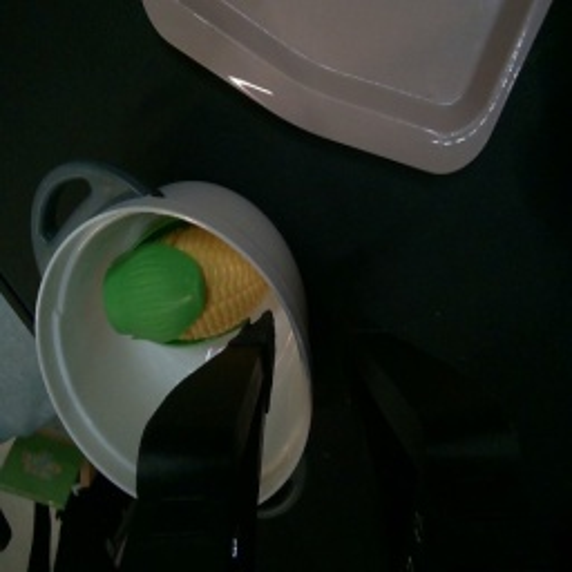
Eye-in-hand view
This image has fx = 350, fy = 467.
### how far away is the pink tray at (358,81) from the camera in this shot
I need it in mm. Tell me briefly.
Close to 112 mm.

